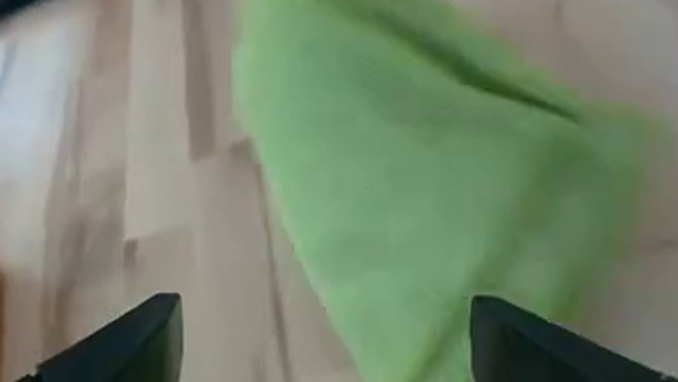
The spot at (x=394, y=353) is at a depth of 9.2 inches.
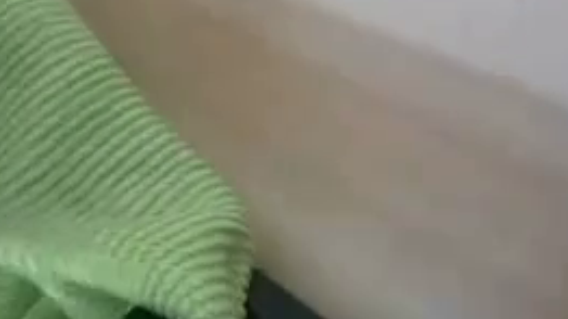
The spot at (x=161, y=237) is at a depth of 3.7 inches.
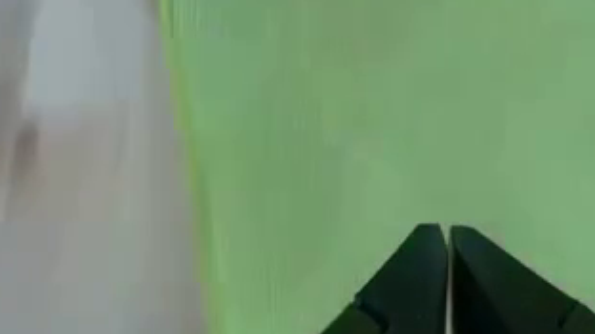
The spot at (x=27, y=306) is at a depth of 8.7 inches.
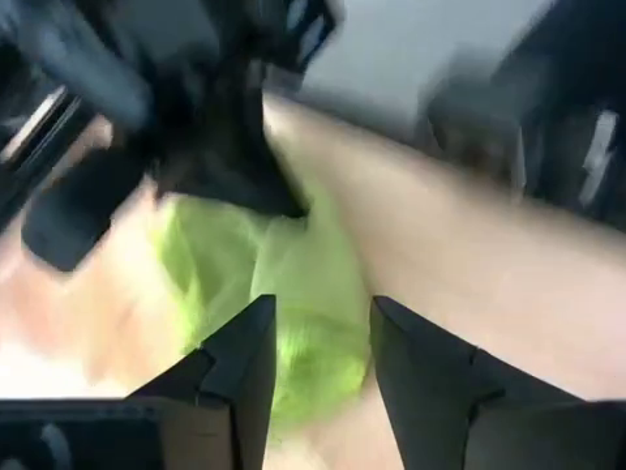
The spot at (x=270, y=28) is at a depth of 7.1 inches.
